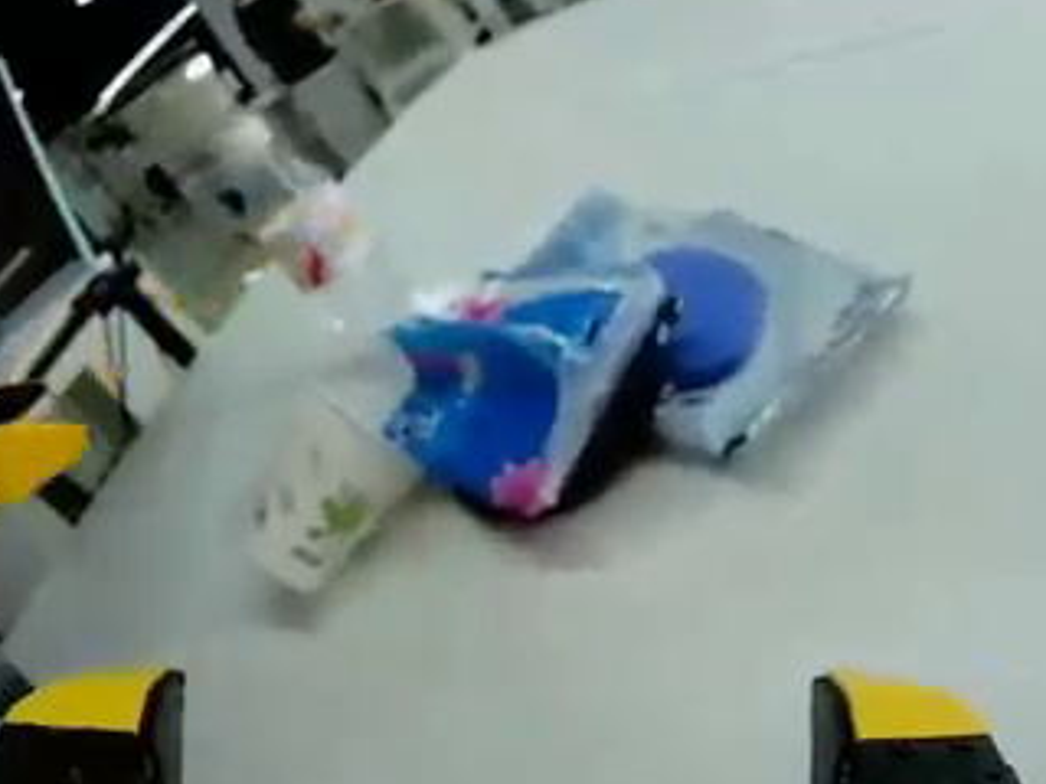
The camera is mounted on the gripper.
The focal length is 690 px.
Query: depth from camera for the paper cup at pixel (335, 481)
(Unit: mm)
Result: Around 294 mm.
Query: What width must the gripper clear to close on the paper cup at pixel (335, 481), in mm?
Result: Around 54 mm.
